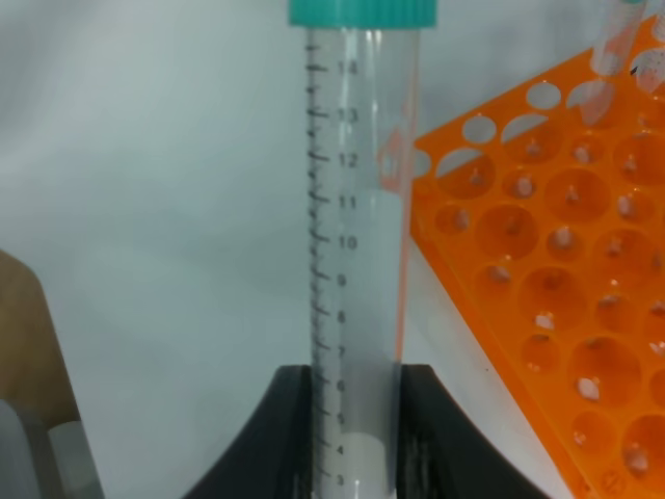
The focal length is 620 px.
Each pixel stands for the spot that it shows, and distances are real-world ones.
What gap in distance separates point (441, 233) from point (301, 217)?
105 millimetres

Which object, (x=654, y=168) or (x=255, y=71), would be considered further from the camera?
(x=255, y=71)

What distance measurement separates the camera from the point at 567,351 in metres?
0.289

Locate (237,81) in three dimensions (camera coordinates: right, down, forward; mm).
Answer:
(-64, -119, 435)

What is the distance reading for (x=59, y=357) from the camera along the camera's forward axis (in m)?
0.390

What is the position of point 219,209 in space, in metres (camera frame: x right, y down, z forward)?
(-0.070, -0.028, 0.399)

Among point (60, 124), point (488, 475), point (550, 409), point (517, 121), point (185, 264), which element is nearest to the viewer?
point (488, 475)

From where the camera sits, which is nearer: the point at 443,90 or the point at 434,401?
the point at 434,401

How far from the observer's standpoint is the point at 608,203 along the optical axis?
0.305m

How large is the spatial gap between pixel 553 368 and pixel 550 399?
0.015 metres

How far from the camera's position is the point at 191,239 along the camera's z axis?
394 mm

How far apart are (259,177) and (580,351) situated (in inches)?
8.55

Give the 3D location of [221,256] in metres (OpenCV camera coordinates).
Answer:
(-0.067, 0.002, 0.385)

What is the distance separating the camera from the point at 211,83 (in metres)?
0.439

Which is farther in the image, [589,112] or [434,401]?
[589,112]

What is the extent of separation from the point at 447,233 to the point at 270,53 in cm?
20.4

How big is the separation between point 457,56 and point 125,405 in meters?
0.295

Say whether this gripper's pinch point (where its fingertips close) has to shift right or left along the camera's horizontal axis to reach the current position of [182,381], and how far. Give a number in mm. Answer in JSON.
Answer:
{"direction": "left", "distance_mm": 89}

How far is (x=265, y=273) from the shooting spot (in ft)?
1.230

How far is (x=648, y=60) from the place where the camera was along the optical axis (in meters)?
0.318

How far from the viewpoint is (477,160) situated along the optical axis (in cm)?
32.4

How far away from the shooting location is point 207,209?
40.0 centimetres

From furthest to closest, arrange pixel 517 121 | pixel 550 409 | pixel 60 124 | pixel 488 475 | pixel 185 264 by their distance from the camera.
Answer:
pixel 60 124, pixel 185 264, pixel 517 121, pixel 550 409, pixel 488 475

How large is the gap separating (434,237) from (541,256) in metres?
0.051

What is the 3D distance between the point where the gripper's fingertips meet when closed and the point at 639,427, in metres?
0.187

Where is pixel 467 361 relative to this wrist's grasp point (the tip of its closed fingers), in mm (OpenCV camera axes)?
(68, 27, 214)

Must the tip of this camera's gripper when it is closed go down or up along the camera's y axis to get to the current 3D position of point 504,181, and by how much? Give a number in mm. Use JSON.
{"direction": "up", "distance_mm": 66}
